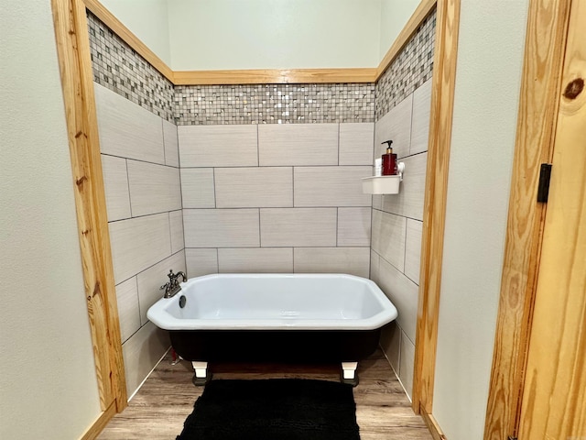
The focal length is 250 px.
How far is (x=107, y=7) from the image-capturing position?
4.34ft

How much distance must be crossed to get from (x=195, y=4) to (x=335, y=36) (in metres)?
1.10

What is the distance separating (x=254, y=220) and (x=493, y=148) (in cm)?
165

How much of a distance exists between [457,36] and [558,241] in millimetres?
855

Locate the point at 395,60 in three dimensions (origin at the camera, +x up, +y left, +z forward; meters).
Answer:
(1.02, -0.65, 1.63)

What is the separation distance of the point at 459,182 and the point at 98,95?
1702mm

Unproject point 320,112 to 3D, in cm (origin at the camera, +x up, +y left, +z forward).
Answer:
(86, -22, 202)

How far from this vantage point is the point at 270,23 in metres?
1.94

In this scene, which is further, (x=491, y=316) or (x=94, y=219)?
(x=94, y=219)

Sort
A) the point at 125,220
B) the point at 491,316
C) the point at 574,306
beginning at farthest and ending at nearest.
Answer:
1. the point at 125,220
2. the point at 491,316
3. the point at 574,306

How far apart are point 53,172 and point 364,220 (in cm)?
192

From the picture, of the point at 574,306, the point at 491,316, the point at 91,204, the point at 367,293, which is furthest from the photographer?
the point at 367,293

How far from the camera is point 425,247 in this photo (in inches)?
48.5

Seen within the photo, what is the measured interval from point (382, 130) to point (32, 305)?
2110 mm

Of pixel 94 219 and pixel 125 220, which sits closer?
pixel 94 219

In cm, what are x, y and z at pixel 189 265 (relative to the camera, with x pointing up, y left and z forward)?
(-39, 89, 220)

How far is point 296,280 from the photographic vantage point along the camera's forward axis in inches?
80.8

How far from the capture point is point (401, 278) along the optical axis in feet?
5.09

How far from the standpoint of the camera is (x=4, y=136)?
861 millimetres

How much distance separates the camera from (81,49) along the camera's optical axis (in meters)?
1.12

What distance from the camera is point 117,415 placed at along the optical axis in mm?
1359

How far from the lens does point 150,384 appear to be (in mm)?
1572

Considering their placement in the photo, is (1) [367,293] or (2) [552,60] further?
(1) [367,293]
